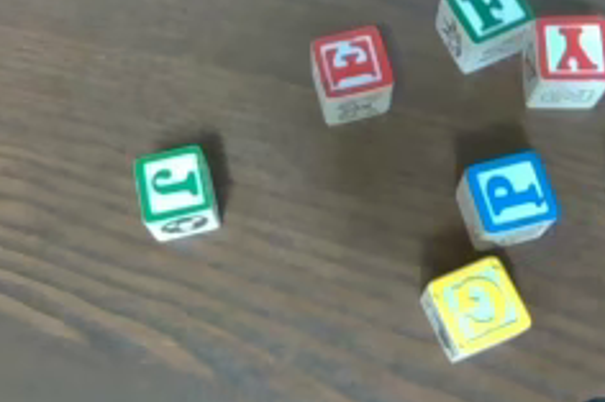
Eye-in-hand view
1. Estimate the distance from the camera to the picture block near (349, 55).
Approximately 365 mm.
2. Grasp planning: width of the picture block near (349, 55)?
I'd say 33 mm.
